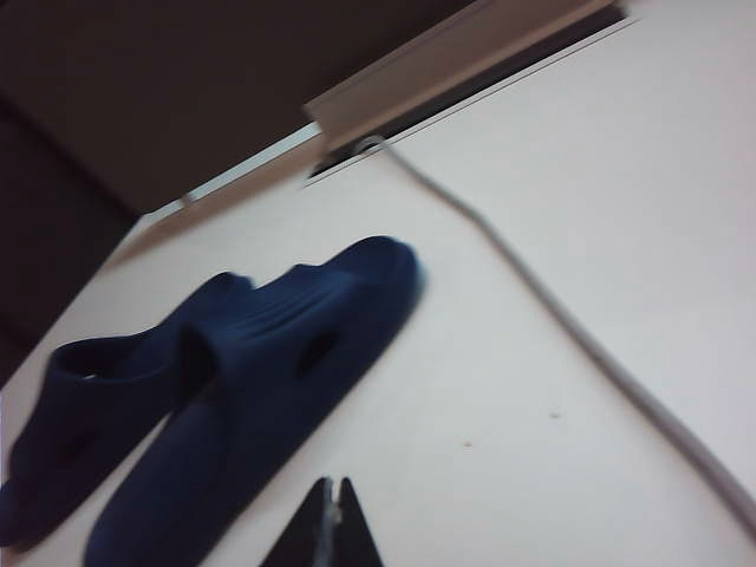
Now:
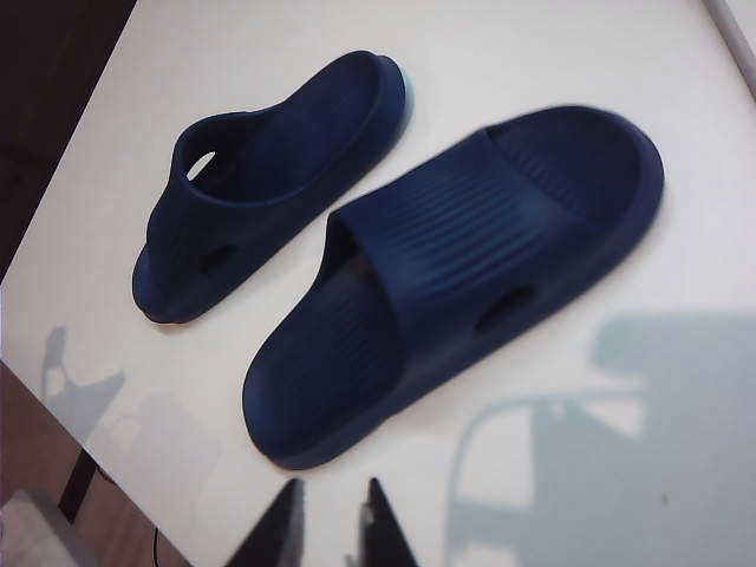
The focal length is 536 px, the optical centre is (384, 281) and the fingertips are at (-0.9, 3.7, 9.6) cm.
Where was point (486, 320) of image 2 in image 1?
[311, 371]
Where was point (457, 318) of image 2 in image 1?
[279, 355]
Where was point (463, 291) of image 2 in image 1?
[282, 331]
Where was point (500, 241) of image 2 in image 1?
[310, 300]
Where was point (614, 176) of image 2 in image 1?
[385, 259]
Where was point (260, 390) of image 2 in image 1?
[105, 537]
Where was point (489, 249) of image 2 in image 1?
[302, 307]
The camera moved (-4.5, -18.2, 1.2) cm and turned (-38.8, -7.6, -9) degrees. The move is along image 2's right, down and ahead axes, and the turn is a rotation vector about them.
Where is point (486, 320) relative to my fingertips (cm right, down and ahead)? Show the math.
Match in image 1: (311, 371)
Lens distortion: small
Corrected for the turn = (311, 371) rotated by (38.8, 7.6, 9) degrees = (398, -26)
Parallax in y = -26 - 320 = -346 px
Pixels from centre = -26 - 281 = -307 px
Depth = (focal length × move down - pixels from centre × move ahead) / parallax = (536 × (-18.2) - (-307) × 1.2) / (-346) = (-9755.2 - (-368.4)) / (-346) = -9386.8 / (-346) = 27.1 cm
Right of the camera = (x - centre x) × depth / focal length = (486 - 384) × 27.1 / 536 = 5.2 cm
Down from the camera = (y - centre y) × depth / focal length = (320 - 281) × 27.1 / 536 = 2.0 cm
From the fingertips = (right, down, depth) - fingertips = (5.2, 2.0, 27.1) - (-0.9, 3.7, 9.6) = (6.1, -1.7, 17.5) cm
Would closing now pinch that exact spot? no
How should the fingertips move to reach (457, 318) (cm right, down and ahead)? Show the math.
Match in image 1: (279, 355)
Lens distortion: small
Corrected for the turn = (279, 355) rotated by (38.8, 7.6, 9) degrees = (364, -52)
Parallax in y = -52 - 318 = -370 px
Pixels from centre = -52 - 281 = -333 px
Depth = (focal length × move down - pixels from centre × move ahead) / parallax = (536 × (-18.2) - (-333) × 1.2) / (-370) = (-9755.2 - (-399.6)) / (-370) = -9355.6 / (-370) = 25.3 cm
Right of the camera = (x - centre x) × depth / focal length = (457 - 384) × 25.3 / 536 = 3.4 cm
Down from the camera = (y - centre y) × depth / focal length = (318 - 281) × 25.3 / 536 = 1.7 cm
From the fingertips = (right, down, depth) - fingertips = (3.4, 1.7, 25.3) - (-0.9, 3.7, 9.6) = (4.3, -2.0, 15.7) cm
Would closing now pinch that exact spot? no
